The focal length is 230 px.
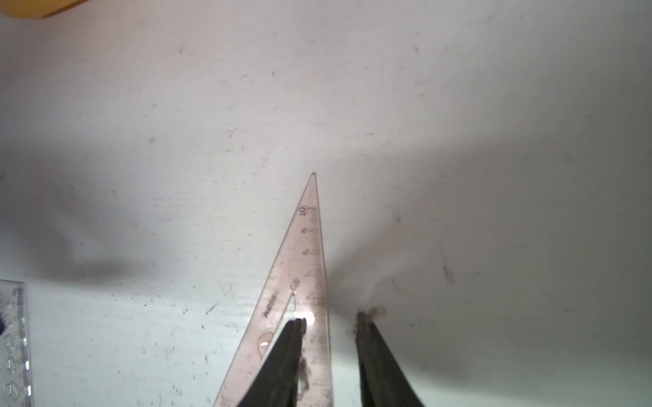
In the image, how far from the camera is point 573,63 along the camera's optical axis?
0.287ft

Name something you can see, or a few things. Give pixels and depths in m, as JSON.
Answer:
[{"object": "pinkish triangle", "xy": [303, 268], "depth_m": 0.114}]

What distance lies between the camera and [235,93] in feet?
0.384

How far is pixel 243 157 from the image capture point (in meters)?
0.117

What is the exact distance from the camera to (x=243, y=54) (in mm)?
115

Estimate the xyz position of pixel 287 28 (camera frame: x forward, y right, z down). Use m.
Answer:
(0.110, -0.018, -0.078)

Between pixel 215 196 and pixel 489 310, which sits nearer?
pixel 489 310

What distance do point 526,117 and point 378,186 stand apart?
63mm

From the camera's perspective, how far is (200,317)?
12.7cm

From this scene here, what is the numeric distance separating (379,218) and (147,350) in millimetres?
155

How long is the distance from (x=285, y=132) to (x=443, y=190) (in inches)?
3.02

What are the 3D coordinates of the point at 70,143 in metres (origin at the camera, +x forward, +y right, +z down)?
(0.143, -0.160, -0.034)

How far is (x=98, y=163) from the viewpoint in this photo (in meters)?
0.138

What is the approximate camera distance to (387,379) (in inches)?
2.50

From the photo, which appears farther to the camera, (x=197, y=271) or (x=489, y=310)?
(x=197, y=271)

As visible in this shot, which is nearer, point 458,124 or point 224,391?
point 458,124

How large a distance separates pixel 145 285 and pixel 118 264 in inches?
0.88

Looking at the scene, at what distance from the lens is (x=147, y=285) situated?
134 mm
